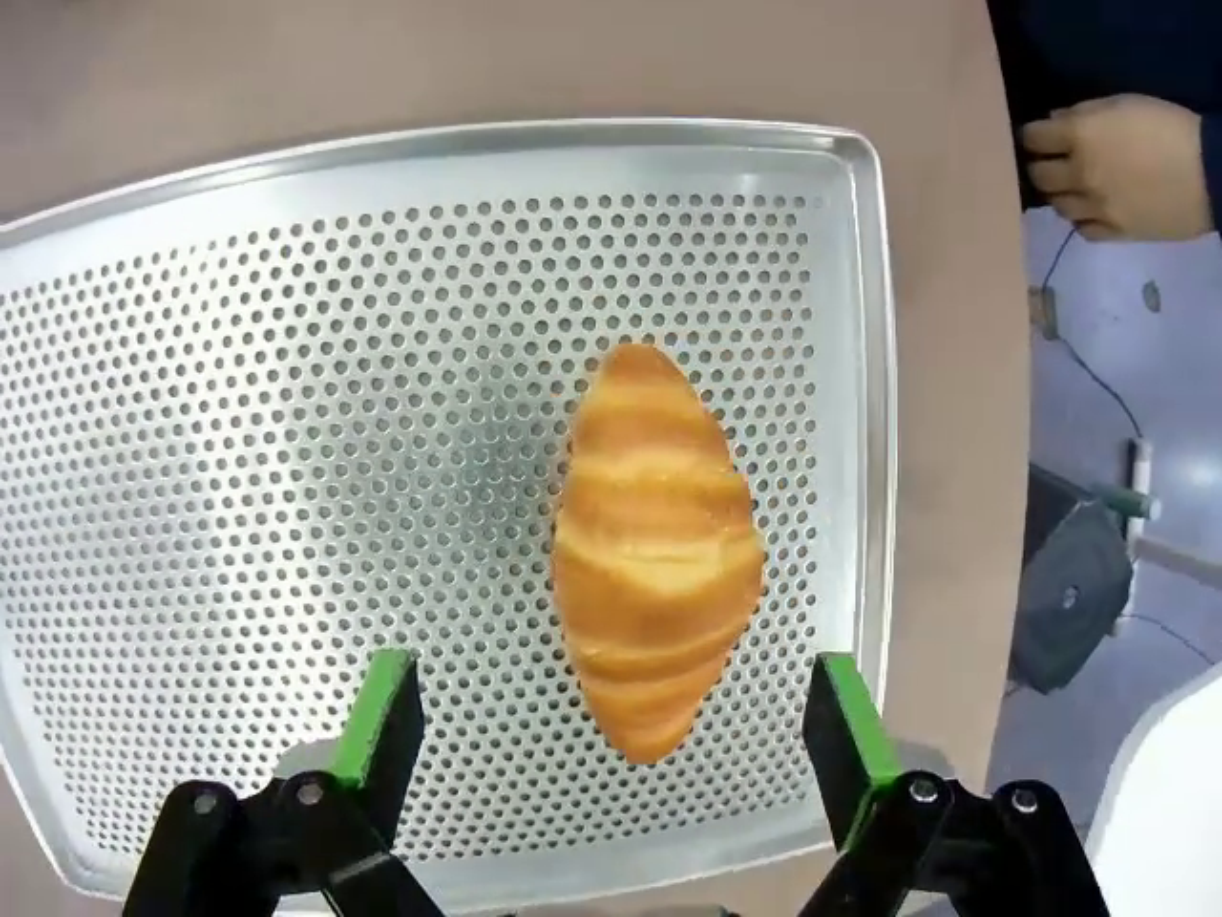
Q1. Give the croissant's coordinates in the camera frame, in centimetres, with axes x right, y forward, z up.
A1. [1.3, 20.1, -2.4]

